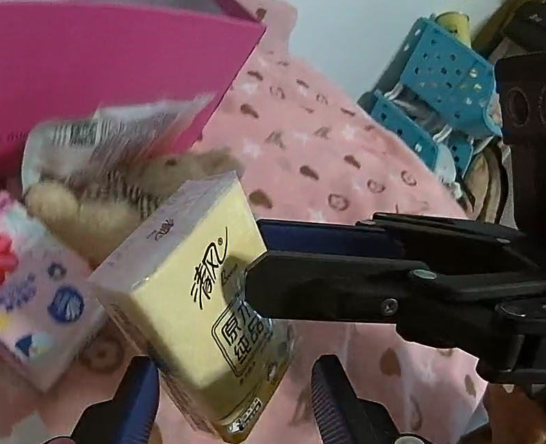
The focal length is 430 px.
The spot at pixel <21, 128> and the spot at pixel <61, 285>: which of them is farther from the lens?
the spot at pixel <21, 128>
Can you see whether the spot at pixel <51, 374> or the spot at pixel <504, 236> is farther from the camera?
the spot at pixel <504, 236>
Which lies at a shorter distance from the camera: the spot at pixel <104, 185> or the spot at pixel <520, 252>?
the spot at pixel <520, 252>
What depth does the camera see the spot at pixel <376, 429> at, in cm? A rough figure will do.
about 8 cm
